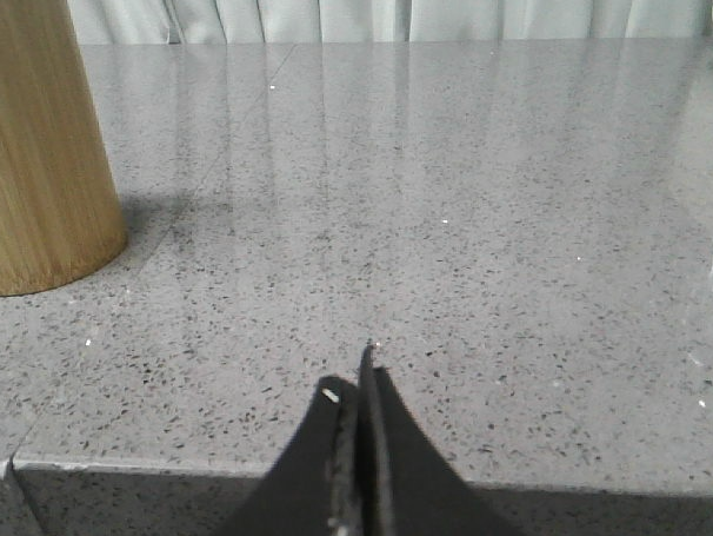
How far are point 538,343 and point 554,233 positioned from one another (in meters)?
0.092

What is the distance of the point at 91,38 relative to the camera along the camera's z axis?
72.9 centimetres

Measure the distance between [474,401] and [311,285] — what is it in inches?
3.72

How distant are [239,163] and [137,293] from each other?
15.5 cm

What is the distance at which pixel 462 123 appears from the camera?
450mm

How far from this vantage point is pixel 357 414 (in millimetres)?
96

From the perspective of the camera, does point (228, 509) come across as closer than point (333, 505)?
No

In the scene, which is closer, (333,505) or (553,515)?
(333,505)

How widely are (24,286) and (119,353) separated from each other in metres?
0.069

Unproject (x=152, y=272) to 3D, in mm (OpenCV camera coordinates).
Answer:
(-97, 2, 274)

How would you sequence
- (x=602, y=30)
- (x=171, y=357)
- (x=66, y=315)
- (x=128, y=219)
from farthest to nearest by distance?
(x=602, y=30) → (x=128, y=219) → (x=66, y=315) → (x=171, y=357)

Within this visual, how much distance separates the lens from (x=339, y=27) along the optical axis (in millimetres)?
707

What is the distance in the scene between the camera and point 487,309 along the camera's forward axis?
9.69 inches

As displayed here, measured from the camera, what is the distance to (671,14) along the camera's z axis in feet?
2.244

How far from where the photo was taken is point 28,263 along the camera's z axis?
252mm

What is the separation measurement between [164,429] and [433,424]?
0.292ft

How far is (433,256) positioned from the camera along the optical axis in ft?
0.928

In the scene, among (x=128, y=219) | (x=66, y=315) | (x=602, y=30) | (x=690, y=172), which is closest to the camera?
(x=66, y=315)

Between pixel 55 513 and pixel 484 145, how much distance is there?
33.2 cm

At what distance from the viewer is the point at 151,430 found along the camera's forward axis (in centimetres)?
19.2

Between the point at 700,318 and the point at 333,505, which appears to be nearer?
the point at 333,505

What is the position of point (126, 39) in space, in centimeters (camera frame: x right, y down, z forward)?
(-29.0, -28.8, 72.8)

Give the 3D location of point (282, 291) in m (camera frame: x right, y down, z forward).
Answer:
(-0.033, 0.011, 0.260)
